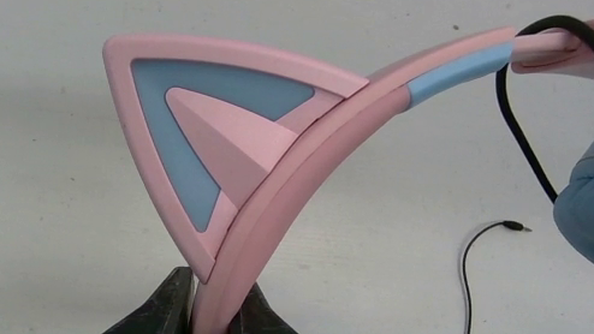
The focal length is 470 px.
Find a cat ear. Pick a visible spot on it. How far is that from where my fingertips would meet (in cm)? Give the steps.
Where the fingertips would meet: pixel (214, 279), depth ≈ 14.9 cm
Cat ear: pixel (212, 108), depth ≈ 9.6 cm
Forward = object depth − fingertip depth = 9.6 − 14.9 = -5.3 cm
Right of the fingertips ≈ 0.1 cm
Down from the fingertips ≈ -4.1 cm
Distance = √(forward² + right² + down²) = √((-5.3)² + 0.1² + (-4.1)²) = 6.7 cm
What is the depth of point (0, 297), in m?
0.389
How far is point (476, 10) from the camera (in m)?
0.508
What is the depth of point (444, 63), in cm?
9.5
